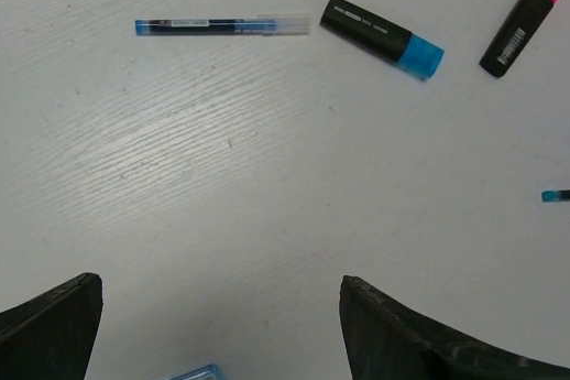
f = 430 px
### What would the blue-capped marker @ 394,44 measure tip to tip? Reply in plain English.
That's around 4.1 inches.

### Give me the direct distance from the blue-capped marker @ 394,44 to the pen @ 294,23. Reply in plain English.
roughly 3.3 inches

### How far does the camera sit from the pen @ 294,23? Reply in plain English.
Close to 14.0 inches.

